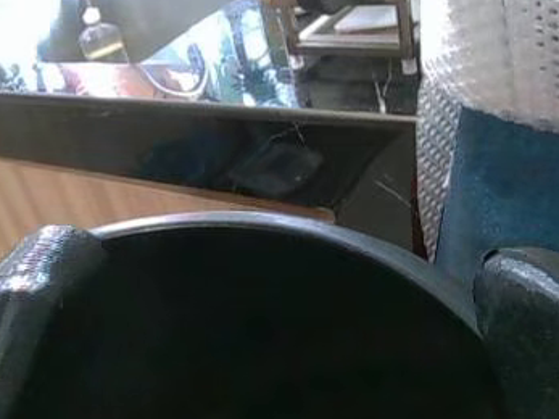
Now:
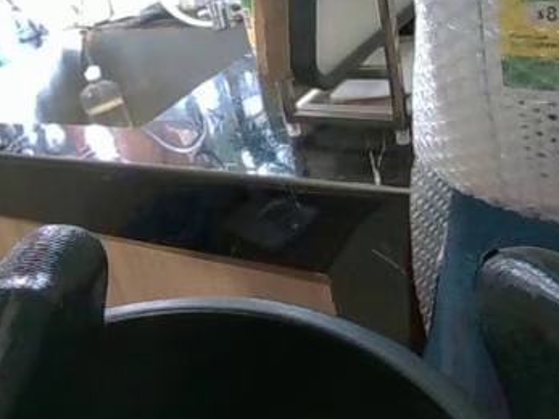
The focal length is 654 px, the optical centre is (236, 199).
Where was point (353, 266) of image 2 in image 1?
[356, 199]
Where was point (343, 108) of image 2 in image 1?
[349, 38]
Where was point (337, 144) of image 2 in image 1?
[342, 75]
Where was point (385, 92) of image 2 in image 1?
[392, 21]
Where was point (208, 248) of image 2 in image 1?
[209, 184]
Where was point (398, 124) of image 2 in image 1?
[405, 54]
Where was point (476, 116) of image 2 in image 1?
[488, 23]
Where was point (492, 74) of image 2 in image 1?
out of view
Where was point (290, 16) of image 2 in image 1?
out of view
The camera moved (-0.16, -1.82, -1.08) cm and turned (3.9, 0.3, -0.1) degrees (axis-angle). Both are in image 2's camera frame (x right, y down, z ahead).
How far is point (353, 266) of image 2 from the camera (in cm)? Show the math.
Match in image 1: (356, 199)
Lens distortion: small
With the camera's turn undone = (356, 199) rotated by (-3.9, -0.3, 0.1) degrees = (353, 244)
Parallax in y = 244 - 266 = -22 px
Pixels from centre = 244 - 199 = 45 px
Depth = (focal length * move down - pixels from centre * move ahead) / parallax = (654 * (-1.82) - 45 * (-1.08)) / (-22) = (-1190.28 - (-48.6)) / (-22) = -1141.68 / (-22) = 51.9 cm
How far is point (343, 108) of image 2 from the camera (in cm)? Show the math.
Match in image 1: (349, 38)
Lens distortion: small
With the camera's turn undone = (349, 38) rotated by (-3.9, -0.3, 0.1) degrees = (344, 85)
Parallax in y = 85 - 108 = -23 px
Pixels from centre = 85 - 199 = -114 px
Depth = (focal length * move down - pixels from centre * move ahead) / parallax = (654 * (-1.82) - (-114) * (-1.08)) / (-23) = (-1190.28 - 123.12) / (-23) = -1313.4 / (-23) = 57.1 cm
